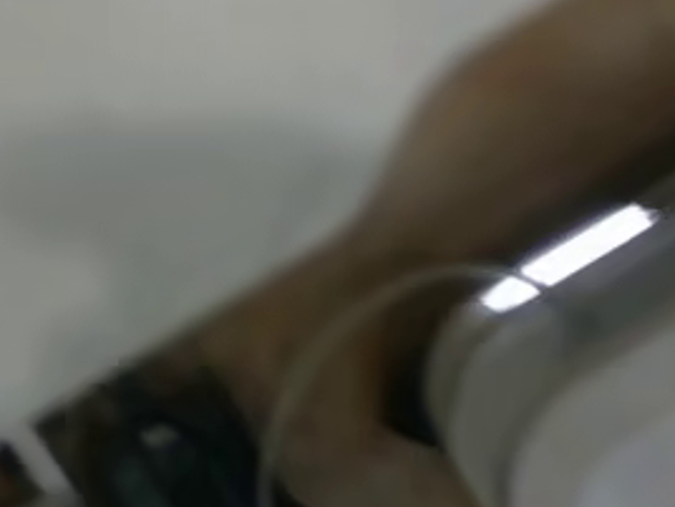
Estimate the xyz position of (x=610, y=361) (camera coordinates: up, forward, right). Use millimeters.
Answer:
(-59, 843, 147)

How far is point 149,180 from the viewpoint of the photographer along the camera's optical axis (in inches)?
17.04

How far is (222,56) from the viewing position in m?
0.431

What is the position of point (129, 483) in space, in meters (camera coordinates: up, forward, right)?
(-0.180, 1.195, -0.163)

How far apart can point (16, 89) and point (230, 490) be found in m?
0.815

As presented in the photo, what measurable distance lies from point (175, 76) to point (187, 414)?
0.794 meters

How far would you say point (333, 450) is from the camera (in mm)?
1279

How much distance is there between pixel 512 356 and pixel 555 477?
15.4cm

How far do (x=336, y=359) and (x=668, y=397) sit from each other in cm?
46.8

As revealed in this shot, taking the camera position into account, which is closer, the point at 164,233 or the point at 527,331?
the point at 164,233

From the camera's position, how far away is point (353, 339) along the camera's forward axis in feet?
4.173

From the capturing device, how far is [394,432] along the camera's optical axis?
1283 mm

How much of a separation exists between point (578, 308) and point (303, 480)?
14.13 inches

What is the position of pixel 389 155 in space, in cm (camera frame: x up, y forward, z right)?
(2.8, 44.1, 1.4)

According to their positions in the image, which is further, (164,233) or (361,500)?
(361,500)

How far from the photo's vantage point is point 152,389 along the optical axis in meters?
1.199

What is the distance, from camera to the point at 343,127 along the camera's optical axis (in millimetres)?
437

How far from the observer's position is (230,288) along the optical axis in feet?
1.441

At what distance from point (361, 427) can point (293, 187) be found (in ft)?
2.816

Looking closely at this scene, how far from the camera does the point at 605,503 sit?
2.797 feet

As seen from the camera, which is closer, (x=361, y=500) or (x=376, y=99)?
(x=376, y=99)
